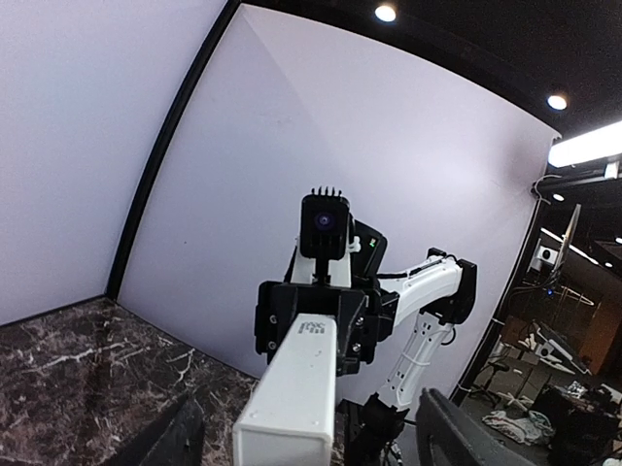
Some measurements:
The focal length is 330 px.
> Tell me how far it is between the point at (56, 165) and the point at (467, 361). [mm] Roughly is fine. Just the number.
1072
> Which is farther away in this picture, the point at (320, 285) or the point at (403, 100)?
point at (403, 100)
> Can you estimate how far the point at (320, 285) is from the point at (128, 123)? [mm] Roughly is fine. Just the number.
678
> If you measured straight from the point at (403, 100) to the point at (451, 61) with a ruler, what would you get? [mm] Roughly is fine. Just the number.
2142
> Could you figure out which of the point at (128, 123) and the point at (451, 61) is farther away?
point at (451, 61)
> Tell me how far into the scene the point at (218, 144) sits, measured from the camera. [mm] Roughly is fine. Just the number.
839
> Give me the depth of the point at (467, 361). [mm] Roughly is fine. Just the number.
777
